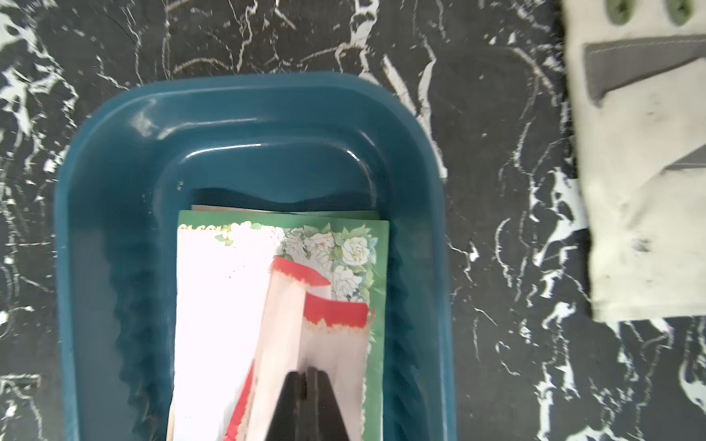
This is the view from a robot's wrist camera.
When the spot at pixel 580,371 and the spot at pixel 322,29 are compared by camera distance, the farther is the spot at pixel 580,371.
The range from the camera to the spot at pixel 254,407 is seventeen centimetres.
The spot at pixel 386,144 is at a depth of seventeen centimetres.
From where the picture was taken, the spot at pixel 431,125 is about twenty-one centimetres away.
Measured from the camera, the spot at pixel 29,367 is eighteen centimetres away.
The scene depth at the spot at pixel 301,53 is nineteen centimetres.
The vector from the spot at pixel 301,53 to the spot at pixel 580,371 has a length of twenty-six centimetres.
A straight line from the spot at pixel 322,29 to the spot at pixel 29,367 would be twenty-seven centimetres long.
